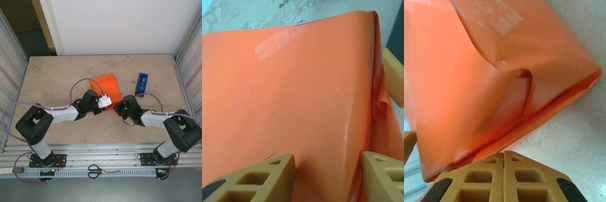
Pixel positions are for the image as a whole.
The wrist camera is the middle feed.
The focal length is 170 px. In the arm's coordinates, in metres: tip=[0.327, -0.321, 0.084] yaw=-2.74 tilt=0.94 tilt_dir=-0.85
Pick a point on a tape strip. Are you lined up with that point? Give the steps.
Tape strip: pixel (278, 40)
Spot straight below the gripper: (326, 159)
Gap right in the picture ≈ -0.042 m
Gap up in the picture ≈ 0.097 m
Picture right, in the arm's axes = (cos(yaw), sin(yaw)) = (cos(-2.74), sin(-2.74)) = (-0.920, -0.391)
Picture up, in the arm's axes = (-sin(yaw), cos(yaw)) = (0.391, -0.920)
Move = gap right × picture right + gap up × picture up = -0.042 × (-0.920, -0.391) + 0.097 × (0.391, -0.920) = (0.077, -0.073) m
Target = tip + move = (0.327, -0.321) + (0.077, -0.073) = (0.404, -0.394) m
Distance to move = √(0.077² + (-0.073)²) = 0.106 m
Lined up (within 0.02 m)? 0.106 ≥ 0.02, so no
